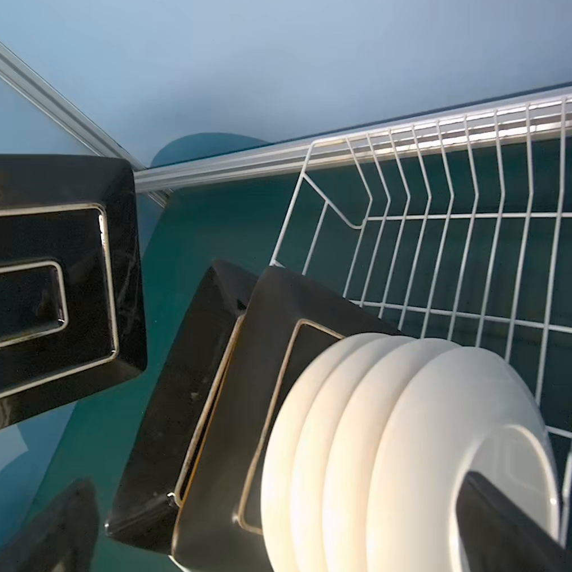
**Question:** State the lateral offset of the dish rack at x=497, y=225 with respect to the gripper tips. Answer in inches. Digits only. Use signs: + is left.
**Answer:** -9.8

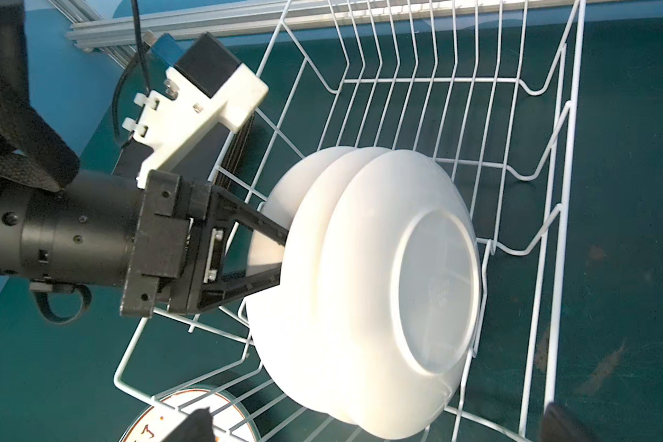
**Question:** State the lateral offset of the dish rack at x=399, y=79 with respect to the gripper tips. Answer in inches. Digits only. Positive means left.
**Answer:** -1.8

